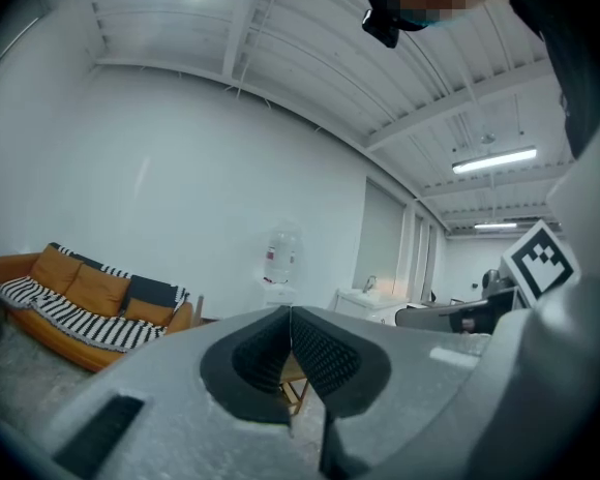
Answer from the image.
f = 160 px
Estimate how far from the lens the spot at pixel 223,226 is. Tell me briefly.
It's 1.29 metres away.
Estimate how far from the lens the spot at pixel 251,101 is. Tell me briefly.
It's 1.36 metres away.
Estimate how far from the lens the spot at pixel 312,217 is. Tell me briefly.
It's 1.73 metres away.
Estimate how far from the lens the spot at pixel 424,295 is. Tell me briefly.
It's 3.61 metres away.
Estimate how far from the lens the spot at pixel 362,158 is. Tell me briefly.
It's 2.21 metres away.
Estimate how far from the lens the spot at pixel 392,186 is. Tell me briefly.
It's 2.64 metres away.
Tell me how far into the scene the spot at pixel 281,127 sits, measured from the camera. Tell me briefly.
I'd say 1.55 metres.
